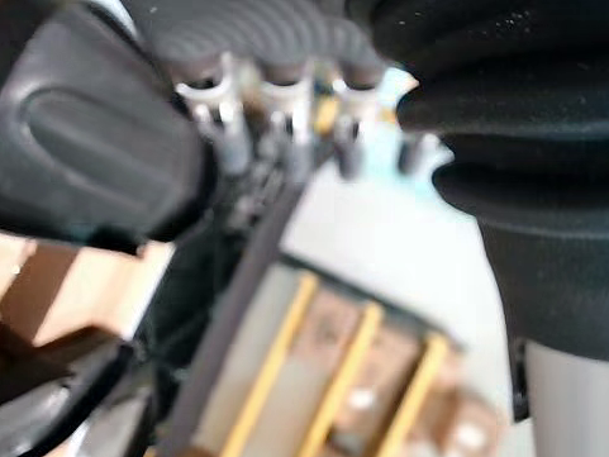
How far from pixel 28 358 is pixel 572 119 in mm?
363

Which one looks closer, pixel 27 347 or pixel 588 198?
pixel 588 198

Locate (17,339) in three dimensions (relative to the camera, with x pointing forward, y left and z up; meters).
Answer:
(0.297, 0.226, -0.088)

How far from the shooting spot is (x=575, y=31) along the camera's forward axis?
0.162 ft

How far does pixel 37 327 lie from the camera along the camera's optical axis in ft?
0.994

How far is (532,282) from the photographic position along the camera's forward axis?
0.065m

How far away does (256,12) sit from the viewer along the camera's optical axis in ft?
0.279

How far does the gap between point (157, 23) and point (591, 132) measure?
0.292ft

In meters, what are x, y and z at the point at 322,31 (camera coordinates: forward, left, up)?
(0.091, -0.004, 0.045)

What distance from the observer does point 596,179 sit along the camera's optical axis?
5.2 centimetres

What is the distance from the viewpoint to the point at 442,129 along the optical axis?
0.219 ft

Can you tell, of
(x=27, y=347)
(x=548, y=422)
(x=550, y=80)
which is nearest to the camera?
(x=550, y=80)

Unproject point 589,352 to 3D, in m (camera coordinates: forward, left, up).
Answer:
(0.061, -0.046, -0.020)

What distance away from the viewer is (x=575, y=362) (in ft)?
0.210

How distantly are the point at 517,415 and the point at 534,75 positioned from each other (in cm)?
7.2

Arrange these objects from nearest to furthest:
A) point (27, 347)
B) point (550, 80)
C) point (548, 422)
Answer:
point (550, 80) < point (548, 422) < point (27, 347)

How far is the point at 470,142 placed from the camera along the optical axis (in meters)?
0.068

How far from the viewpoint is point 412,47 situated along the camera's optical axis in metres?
0.068

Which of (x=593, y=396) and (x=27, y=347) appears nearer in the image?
(x=593, y=396)

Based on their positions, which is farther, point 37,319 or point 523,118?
point 37,319

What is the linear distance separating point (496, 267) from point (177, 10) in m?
0.085
